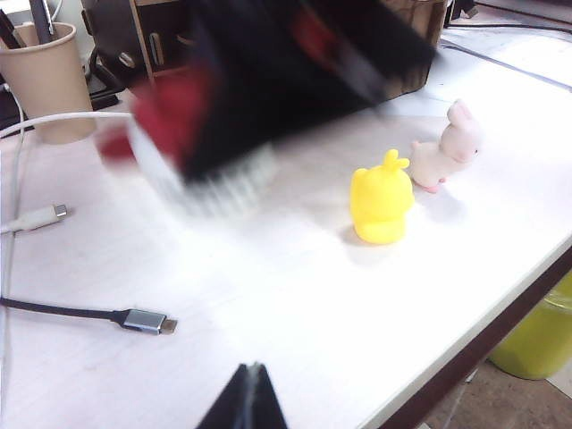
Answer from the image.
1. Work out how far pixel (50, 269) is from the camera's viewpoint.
approximately 10.6 in
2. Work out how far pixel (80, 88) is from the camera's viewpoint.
approximately 15.0 in
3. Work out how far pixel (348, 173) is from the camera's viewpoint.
approximately 13.6 in
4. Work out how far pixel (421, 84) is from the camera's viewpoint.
approximately 18.2 in
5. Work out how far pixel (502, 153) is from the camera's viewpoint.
approximately 14.2 in
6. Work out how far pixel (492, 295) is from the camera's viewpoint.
approximately 9.6 in
